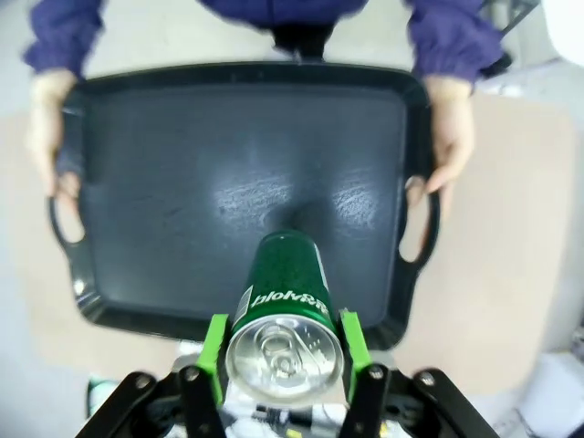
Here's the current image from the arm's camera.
Distance of the spot at (206,26) from the lens? Measure in inches. Digits only.
Answer: 48
Camera distance of the spot at (306,206)? Measure in inches. Digits only.
Answer: 14
I'd like the distance from the camera to the spot at (384,331). Measure in inches. Digits only.
Answer: 14
